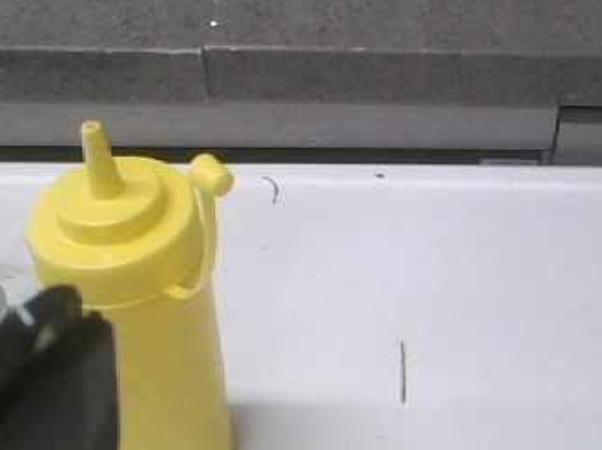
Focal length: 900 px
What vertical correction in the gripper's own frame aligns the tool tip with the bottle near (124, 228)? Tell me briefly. It's 7.9 cm down.
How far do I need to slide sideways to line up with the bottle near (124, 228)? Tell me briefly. Roughly 8.8 cm left.
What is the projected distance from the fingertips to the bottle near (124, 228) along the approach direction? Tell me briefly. The bottle near (124, 228) is 17.4 cm ahead.
